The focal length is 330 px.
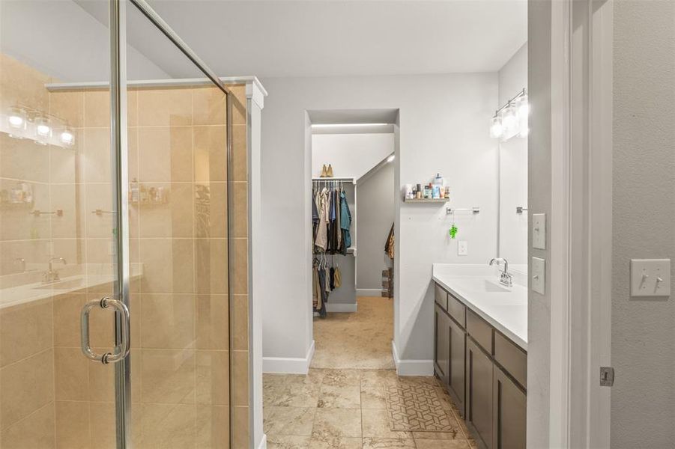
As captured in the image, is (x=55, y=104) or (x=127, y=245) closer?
(x=55, y=104)

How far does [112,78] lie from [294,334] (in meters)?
2.43

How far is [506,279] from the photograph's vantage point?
97.8 inches

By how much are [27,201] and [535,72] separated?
155cm

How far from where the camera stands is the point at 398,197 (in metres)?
2.96

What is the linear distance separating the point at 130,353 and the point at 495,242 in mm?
2781

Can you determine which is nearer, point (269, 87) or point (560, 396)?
point (560, 396)

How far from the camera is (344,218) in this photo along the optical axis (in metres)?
4.64

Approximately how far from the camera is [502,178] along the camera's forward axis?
9.28 ft

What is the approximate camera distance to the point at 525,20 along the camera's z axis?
2148mm

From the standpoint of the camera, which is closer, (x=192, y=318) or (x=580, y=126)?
(x=580, y=126)

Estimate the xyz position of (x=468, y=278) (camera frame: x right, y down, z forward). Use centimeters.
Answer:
(113, 47, 284)

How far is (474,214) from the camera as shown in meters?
2.92

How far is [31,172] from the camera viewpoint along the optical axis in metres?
0.89

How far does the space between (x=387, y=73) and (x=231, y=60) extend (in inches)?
52.4

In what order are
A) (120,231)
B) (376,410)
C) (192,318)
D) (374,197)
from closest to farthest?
(120,231)
(192,318)
(376,410)
(374,197)

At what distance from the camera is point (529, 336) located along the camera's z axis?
1.13 m

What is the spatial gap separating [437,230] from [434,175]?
49 cm

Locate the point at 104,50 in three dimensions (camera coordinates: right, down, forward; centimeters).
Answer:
(-70, -52, 99)

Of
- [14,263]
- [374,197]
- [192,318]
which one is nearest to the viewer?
[14,263]

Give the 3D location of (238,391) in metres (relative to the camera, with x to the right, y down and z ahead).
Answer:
(-0.50, 0.84, 1.66)

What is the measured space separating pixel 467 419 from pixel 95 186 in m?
2.25

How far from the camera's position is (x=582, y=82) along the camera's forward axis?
874 millimetres
